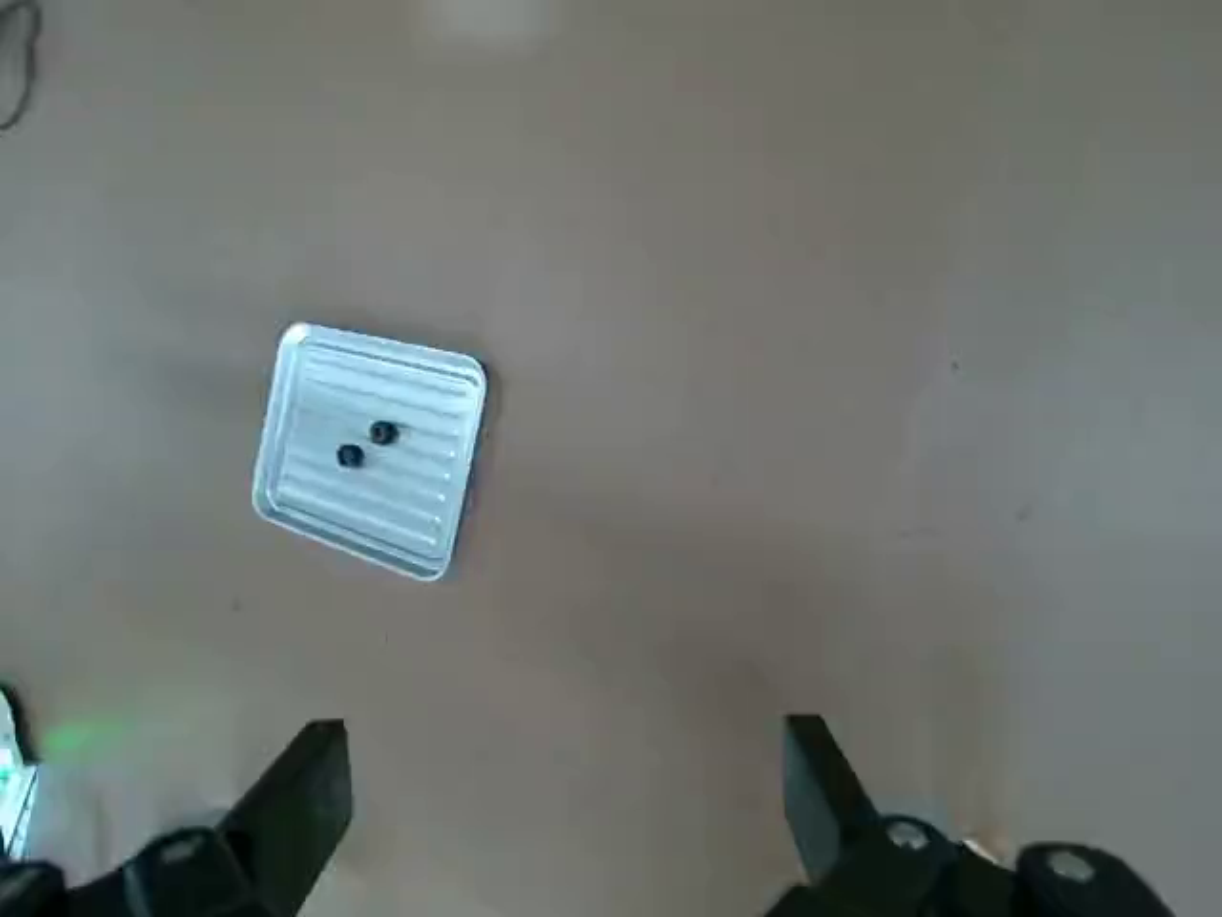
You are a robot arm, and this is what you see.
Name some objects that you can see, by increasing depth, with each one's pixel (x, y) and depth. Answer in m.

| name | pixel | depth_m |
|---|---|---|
| small black round object | [384, 432] | 0.666 |
| clear plastic tray | [367, 444] | 0.686 |
| small black round object | [348, 455] | 0.687 |

